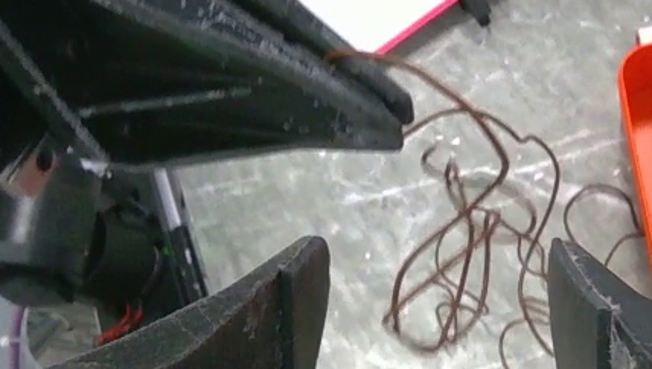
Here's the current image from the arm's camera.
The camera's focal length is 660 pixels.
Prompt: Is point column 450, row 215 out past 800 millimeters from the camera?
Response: no

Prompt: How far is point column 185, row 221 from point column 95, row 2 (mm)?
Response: 407

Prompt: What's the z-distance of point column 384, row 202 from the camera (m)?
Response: 0.477

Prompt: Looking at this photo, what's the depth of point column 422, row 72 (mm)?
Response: 498

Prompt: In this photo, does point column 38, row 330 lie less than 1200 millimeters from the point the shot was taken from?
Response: yes

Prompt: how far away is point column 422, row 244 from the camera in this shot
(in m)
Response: 0.452

